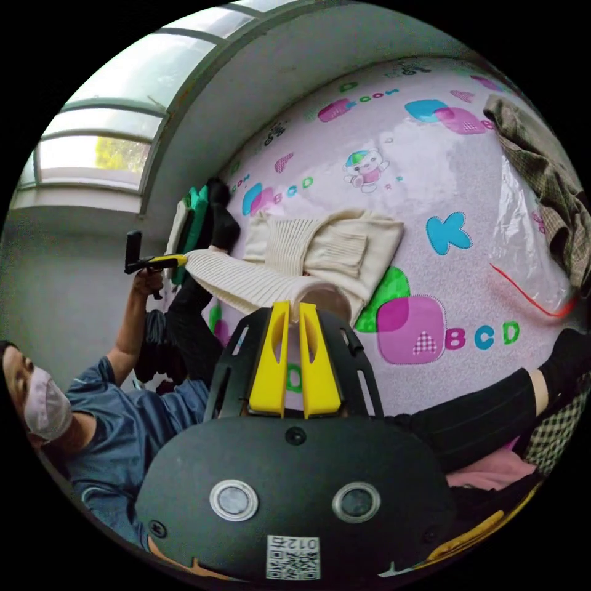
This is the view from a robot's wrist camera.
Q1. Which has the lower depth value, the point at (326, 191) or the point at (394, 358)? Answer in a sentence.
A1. Of the point at (326, 191) and the point at (394, 358), the one in front from the camera's view is the point at (394, 358).

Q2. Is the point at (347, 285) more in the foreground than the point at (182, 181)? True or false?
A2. True

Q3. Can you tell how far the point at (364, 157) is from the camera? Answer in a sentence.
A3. The distance from the camera to the point at (364, 157) is 29.0 cm.

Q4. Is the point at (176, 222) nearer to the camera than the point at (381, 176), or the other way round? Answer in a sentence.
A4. Checking the point at (381, 176) against the point at (176, 222), the one with less depth is the point at (381, 176).

